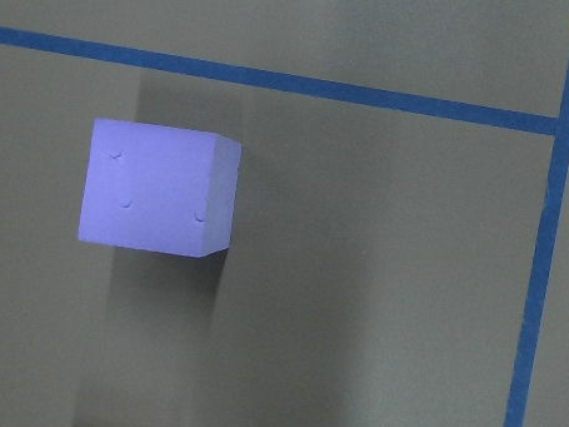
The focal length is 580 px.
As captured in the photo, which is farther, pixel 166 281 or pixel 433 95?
pixel 166 281

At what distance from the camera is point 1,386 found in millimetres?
361

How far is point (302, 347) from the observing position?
1.100 feet

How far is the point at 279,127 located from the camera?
33.3 centimetres

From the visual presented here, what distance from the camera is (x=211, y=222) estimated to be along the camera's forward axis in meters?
0.293

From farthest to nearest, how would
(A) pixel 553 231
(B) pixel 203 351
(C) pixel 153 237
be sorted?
1. (B) pixel 203 351
2. (A) pixel 553 231
3. (C) pixel 153 237

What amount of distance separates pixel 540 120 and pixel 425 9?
0.296 ft

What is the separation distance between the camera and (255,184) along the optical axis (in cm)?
33.6

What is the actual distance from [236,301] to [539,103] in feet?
0.673

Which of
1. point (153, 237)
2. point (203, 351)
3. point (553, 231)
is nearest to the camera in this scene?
point (153, 237)

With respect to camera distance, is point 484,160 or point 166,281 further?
point 166,281

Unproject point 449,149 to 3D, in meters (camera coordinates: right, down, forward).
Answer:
(0.093, -0.036, 0.320)

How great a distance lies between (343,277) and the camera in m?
0.331

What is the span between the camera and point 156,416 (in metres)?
0.348

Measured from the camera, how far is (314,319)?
33.4 centimetres

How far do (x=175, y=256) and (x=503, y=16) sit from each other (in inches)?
9.15

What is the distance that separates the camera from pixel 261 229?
1.103ft

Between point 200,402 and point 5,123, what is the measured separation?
203 mm

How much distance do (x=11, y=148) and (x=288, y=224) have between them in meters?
0.174

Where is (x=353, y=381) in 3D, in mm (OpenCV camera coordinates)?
(39, 95, 332)

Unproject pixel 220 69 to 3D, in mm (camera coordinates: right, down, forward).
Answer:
(-37, -84, 336)

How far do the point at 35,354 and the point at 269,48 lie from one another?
22.8 cm
